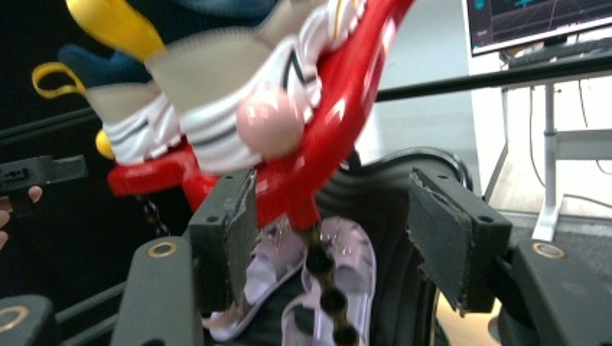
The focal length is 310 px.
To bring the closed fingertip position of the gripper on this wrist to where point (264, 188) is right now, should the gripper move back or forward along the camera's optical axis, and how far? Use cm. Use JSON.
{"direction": "forward", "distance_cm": 3.5}

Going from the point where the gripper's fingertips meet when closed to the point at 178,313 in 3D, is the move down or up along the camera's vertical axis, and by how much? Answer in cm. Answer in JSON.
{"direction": "down", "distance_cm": 1.7}

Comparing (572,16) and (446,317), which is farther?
(572,16)

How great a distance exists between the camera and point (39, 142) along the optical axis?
0.970 metres

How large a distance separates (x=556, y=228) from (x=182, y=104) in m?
1.721

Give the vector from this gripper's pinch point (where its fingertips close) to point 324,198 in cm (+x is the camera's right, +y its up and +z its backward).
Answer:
(1.6, -2.8, -31.1)

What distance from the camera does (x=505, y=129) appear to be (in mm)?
1994

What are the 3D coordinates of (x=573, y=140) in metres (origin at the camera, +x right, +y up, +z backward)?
(1.163, 0.139, -1.349)

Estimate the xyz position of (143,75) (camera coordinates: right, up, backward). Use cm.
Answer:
(-12.6, 7.6, -24.3)

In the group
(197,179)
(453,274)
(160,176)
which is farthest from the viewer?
(160,176)

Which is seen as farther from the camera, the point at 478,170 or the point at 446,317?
the point at 478,170

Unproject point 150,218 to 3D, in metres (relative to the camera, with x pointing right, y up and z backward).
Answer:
(-0.169, -0.050, -0.343)

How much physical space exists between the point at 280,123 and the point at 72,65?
0.213 meters

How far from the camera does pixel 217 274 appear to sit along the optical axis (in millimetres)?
74

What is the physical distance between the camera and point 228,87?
0.541 feet

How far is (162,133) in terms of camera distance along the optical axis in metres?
0.248

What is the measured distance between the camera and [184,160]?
22.3 cm

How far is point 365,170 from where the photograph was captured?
1.314 ft

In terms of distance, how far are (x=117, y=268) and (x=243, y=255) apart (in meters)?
1.293

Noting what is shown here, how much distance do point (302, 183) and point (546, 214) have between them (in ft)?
5.662

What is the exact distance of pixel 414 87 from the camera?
1.043 metres

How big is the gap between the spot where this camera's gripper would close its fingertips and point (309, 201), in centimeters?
4.0

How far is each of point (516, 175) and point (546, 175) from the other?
1.414 feet

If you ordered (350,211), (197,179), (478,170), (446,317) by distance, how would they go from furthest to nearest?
1. (478,170)
2. (446,317)
3. (350,211)
4. (197,179)

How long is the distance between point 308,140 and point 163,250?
0.093 metres

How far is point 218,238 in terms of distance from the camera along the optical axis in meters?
0.071

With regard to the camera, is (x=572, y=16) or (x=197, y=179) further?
(x=572, y=16)
